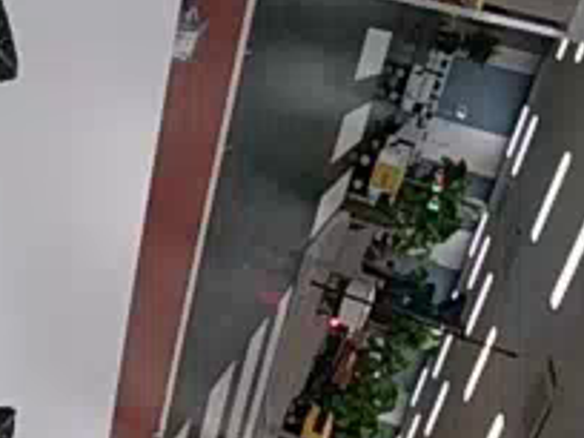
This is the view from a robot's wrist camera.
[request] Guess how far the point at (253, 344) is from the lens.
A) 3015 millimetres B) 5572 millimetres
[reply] B)
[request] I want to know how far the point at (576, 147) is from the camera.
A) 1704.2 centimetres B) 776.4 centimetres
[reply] B)
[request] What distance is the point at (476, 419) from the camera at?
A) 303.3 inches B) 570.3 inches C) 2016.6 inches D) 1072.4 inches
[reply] A)
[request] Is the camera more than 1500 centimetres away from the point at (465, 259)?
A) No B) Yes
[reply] A)
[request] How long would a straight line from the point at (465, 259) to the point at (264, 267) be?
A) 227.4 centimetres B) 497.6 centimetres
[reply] B)
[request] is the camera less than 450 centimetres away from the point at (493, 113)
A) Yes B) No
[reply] B)
